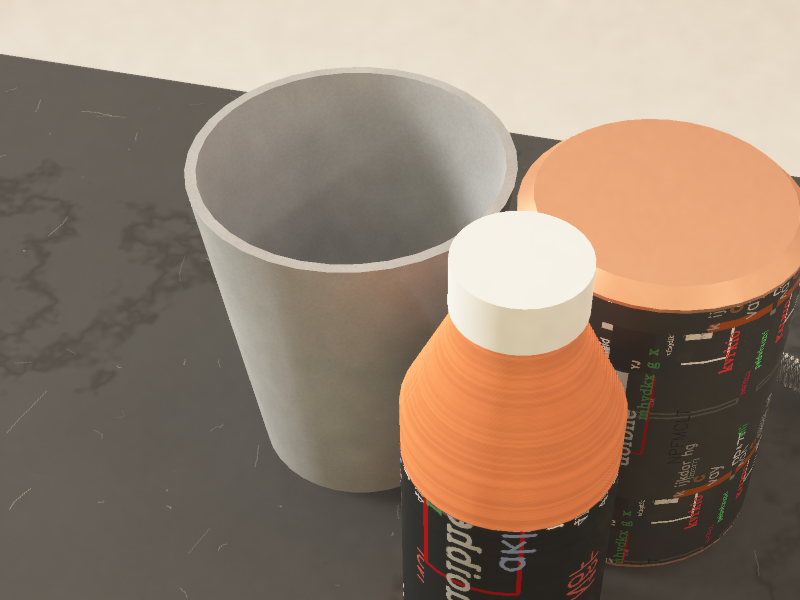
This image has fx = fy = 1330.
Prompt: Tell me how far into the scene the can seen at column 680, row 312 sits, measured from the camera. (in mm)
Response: 311 millimetres from the camera.

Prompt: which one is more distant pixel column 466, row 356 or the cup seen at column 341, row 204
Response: The farther one is the cup seen at column 341, row 204.

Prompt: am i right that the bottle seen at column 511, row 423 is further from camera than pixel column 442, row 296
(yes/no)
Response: no

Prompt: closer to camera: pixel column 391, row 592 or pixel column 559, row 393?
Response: Pixel column 559, row 393 is closer to the camera.

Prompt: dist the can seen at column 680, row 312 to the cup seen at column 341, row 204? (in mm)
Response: Estimated: 137 millimetres.

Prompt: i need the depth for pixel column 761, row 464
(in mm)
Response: Close to 412 millimetres.

